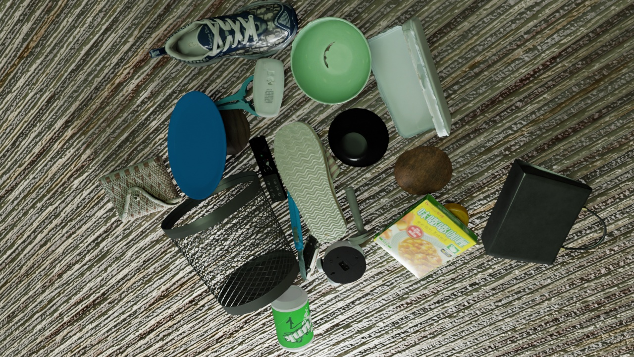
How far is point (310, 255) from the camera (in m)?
1.004
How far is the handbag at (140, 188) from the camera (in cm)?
107.4
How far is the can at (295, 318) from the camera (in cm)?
107.3
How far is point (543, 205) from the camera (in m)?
0.814
